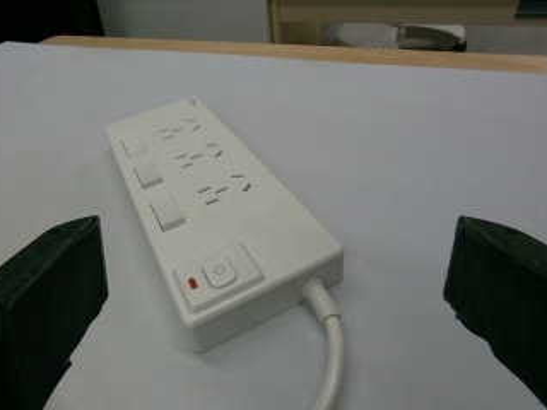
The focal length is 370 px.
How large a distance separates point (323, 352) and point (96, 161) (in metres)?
0.243

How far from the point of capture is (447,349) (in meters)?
0.173

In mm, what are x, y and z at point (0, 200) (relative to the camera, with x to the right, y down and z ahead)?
(-216, -3, 275)

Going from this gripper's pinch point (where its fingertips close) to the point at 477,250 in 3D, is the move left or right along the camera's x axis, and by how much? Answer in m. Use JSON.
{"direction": "right", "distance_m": 0.046}

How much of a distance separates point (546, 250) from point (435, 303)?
12.2 cm

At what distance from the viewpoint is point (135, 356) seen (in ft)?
0.577

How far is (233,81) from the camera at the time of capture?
1.314 feet

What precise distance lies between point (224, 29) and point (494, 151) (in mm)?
1516

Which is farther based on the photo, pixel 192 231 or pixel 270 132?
pixel 270 132

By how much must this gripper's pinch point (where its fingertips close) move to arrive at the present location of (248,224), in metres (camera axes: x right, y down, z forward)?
(-0.013, 0.004, 0.091)

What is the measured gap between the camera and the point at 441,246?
216mm

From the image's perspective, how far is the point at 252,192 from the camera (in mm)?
224

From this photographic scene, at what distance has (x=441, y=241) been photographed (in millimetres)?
219

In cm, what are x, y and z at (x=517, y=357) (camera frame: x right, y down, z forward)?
(4.8, 3.0, 7.8)

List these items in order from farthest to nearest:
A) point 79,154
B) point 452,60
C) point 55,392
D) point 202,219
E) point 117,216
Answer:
point 452,60
point 79,154
point 117,216
point 202,219
point 55,392

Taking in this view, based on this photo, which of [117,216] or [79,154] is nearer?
[117,216]

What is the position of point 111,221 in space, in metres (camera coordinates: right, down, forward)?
(-0.112, 0.011, 0.249)

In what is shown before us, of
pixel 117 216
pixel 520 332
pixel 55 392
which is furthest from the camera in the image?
pixel 117 216

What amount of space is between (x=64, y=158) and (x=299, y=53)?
0.326 m

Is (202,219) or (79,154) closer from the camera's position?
(202,219)

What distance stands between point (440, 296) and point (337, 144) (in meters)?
0.144

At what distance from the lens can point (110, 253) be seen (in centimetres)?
22.7

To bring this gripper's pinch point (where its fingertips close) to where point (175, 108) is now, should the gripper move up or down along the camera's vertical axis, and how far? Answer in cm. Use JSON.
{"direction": "up", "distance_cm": 9.0}

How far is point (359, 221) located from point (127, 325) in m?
0.147

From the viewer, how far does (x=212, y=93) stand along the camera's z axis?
382mm

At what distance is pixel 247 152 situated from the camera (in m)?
0.254

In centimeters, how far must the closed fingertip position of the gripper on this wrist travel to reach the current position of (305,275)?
7.6
